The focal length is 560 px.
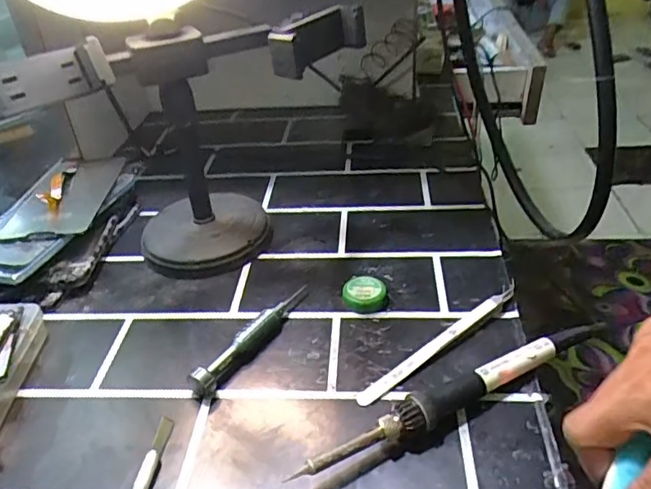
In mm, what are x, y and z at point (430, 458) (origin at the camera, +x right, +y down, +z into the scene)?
(56, 114, 296)

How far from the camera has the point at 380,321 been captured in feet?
1.263

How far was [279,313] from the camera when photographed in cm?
37.8

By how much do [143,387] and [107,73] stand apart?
0.195 meters

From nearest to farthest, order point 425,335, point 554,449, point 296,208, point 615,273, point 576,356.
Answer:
point 554,449 < point 425,335 < point 296,208 < point 576,356 < point 615,273

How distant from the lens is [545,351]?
336 millimetres

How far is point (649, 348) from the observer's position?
259 millimetres

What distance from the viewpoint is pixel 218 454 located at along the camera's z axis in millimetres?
306

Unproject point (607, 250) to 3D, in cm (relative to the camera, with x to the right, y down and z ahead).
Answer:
(82.2, 1.8, 162.1)

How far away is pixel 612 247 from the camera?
5.302 feet

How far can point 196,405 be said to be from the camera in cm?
33.7

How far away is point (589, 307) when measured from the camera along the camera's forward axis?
149.6 centimetres

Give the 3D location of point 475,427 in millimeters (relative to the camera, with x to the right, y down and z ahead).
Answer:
(84, 102, 310)

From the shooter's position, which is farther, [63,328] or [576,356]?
[576,356]

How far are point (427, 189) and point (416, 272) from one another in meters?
0.161

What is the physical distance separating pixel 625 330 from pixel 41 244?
1.399 meters

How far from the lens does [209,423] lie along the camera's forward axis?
0.323 m

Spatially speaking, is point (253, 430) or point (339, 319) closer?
point (253, 430)

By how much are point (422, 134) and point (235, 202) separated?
233mm

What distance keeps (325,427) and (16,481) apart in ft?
0.560

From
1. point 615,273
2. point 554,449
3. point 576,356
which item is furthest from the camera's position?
point 615,273

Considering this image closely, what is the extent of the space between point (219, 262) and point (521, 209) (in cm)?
108.5

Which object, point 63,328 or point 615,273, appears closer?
point 63,328
